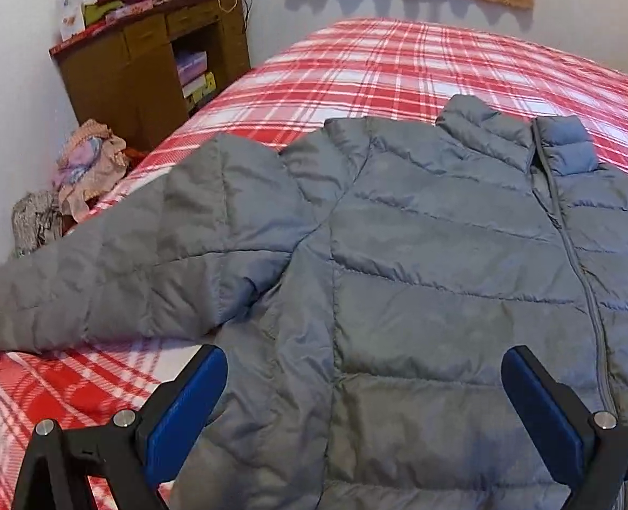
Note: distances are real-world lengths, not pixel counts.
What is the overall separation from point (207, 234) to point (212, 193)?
0.128 ft

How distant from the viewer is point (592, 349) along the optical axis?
144mm

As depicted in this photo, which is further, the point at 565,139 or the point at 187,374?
the point at 565,139

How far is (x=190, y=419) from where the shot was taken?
8.4 cm

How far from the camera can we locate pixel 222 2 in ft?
4.87

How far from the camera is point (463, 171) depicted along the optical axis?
272 mm

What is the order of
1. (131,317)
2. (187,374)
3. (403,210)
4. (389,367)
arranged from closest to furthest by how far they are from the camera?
(187,374)
(389,367)
(131,317)
(403,210)

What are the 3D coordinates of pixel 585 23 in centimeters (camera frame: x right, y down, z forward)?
(153.0, -139.7, 110.7)

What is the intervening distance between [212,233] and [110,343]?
0.12 meters

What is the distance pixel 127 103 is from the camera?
1.22m

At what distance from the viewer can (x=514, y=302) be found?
179mm

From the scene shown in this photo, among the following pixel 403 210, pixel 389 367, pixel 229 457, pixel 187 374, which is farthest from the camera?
pixel 403 210

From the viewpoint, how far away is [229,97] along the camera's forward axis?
0.50 metres

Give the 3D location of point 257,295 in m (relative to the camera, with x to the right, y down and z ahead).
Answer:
(-0.035, 0.024, 0.199)

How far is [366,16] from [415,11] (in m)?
0.30

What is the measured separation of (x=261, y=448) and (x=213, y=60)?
2.12 metres

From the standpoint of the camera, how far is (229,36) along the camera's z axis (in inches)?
65.80

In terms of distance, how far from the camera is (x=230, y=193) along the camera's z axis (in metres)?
0.24

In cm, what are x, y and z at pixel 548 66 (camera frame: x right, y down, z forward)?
(60.2, -51.2, 61.8)

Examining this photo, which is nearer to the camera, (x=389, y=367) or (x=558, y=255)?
(x=389, y=367)

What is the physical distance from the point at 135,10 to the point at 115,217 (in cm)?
138.0

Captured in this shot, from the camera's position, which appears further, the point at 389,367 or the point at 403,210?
the point at 403,210

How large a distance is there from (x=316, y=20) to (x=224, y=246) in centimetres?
209.7
